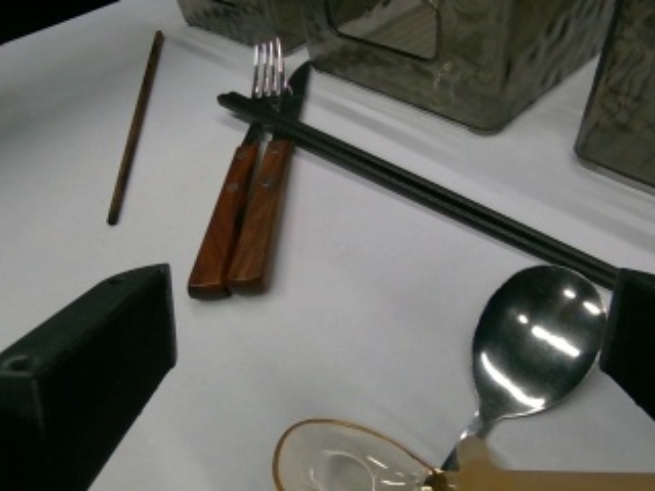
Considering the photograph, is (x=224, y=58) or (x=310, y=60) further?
(x=224, y=58)

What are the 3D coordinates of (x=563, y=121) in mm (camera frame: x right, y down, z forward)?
(121, -63, 222)

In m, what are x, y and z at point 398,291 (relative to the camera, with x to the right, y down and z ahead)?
(0.027, 0.018, 0.171)

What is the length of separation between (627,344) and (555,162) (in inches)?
5.64

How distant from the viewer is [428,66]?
22.5 centimetres

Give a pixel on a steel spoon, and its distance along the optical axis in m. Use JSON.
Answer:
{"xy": [539, 338], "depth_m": 0.136}

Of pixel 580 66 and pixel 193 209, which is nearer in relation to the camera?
pixel 193 209

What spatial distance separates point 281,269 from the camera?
0.625 feet

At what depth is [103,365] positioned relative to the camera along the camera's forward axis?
6.4 cm

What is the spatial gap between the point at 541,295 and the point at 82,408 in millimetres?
129

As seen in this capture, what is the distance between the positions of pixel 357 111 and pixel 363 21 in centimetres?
10.1

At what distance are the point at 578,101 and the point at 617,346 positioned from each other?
7.59 inches

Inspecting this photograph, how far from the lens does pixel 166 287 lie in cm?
8.3

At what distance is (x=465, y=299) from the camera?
0.536 feet

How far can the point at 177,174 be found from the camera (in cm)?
25.3

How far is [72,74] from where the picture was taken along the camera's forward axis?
382 mm

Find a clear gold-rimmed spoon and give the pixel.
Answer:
(344, 461)

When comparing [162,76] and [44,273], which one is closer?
[44,273]

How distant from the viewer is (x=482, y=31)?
0.631 ft
